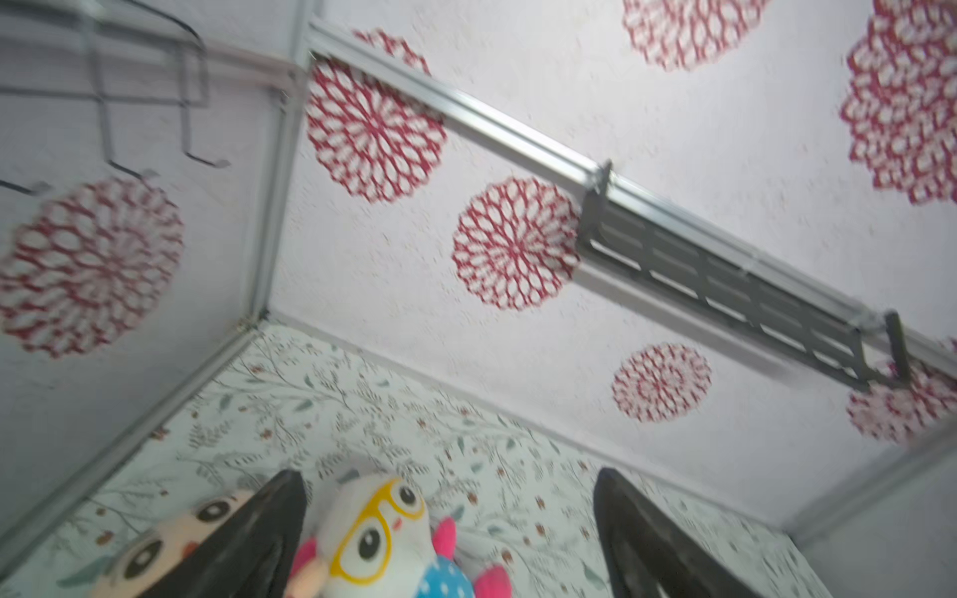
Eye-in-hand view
1. How far from the camera would you say the blue-capped plush at 154,548 is? (Unit: cm)
Roughly 23.5 cm
2. From the wrist cam's point of view, where is the blue-capped plush at 154,548 relative to the gripper's aim, horizontally and vertically? (Unit: cm)
21.1 cm left, 16.8 cm down
